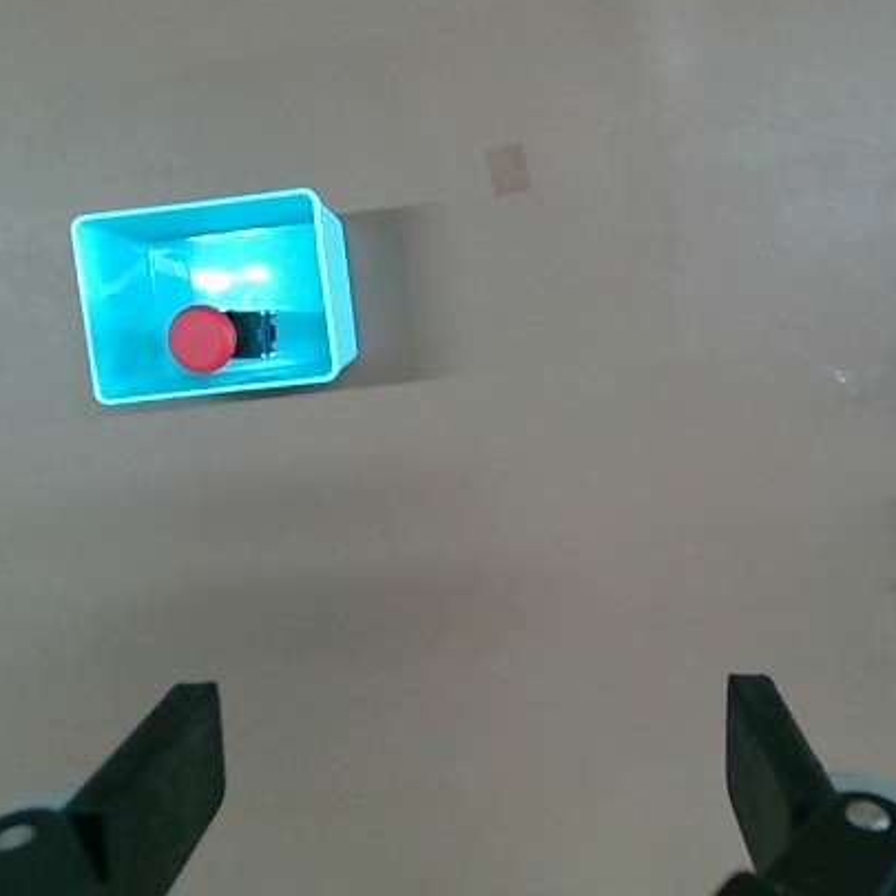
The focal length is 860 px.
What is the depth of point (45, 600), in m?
0.572
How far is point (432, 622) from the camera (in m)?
0.559
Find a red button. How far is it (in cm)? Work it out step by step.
Pixel: (200, 332)
Endpoints: (178, 315), (225, 362)
Apparent size = √((225 − 178)² + (362 − 315)²) = 66 px
Physical size ≈ 3.7 cm
Depth = focal length × physical size ÷ apparent size = 860 × 3.7 ÷ 66 = 48.2 cm
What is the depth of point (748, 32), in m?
0.517
